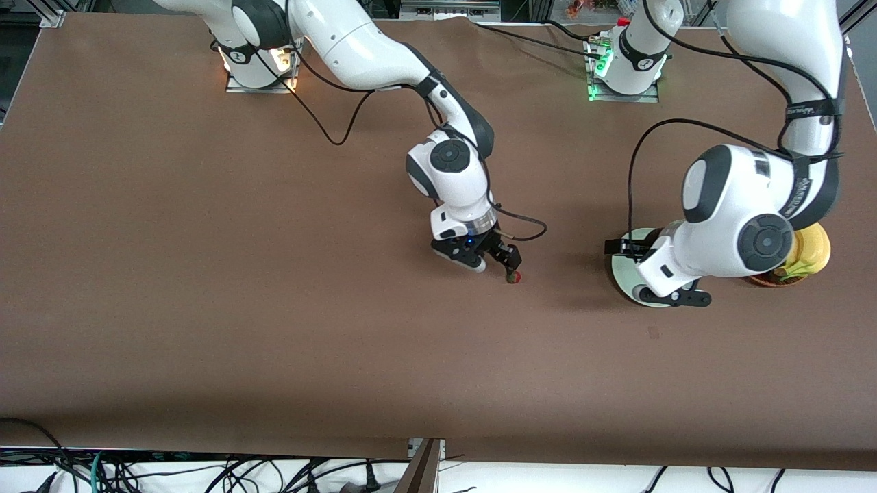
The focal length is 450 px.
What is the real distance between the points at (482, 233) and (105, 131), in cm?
109.2
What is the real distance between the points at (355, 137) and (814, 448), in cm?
129.2
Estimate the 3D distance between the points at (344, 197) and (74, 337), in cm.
70.4
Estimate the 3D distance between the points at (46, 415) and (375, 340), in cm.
73.6
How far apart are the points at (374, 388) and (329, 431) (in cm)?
13.0
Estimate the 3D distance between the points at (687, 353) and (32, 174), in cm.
170.6
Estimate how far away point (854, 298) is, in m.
1.068
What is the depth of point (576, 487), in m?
0.945
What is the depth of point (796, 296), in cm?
106.5
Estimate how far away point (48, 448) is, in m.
0.968
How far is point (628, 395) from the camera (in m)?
0.996
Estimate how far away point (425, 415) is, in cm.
98.1
